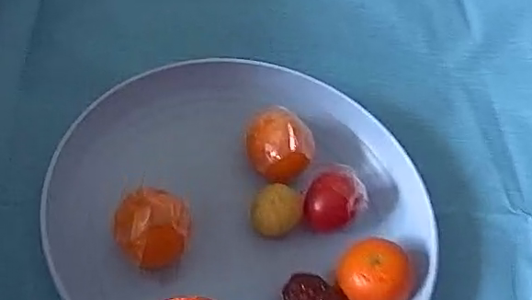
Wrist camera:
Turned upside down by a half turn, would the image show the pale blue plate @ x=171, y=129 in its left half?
no
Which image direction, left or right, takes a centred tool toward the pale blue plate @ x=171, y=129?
left
